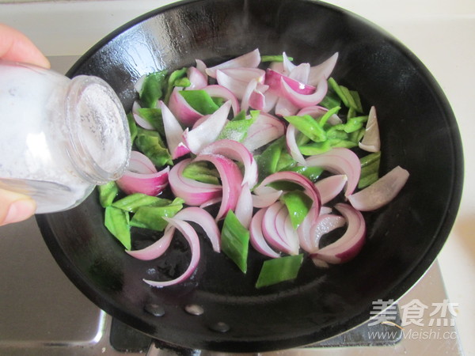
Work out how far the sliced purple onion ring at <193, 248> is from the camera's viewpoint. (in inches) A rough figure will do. ~16 in
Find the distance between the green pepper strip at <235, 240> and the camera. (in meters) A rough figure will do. ~0.40 m
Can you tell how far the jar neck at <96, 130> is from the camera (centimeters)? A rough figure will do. ~34 cm
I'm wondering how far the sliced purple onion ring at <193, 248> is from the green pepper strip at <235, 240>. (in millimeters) ~29 mm
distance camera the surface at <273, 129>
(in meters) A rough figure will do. ~0.44 m
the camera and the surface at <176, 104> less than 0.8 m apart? yep
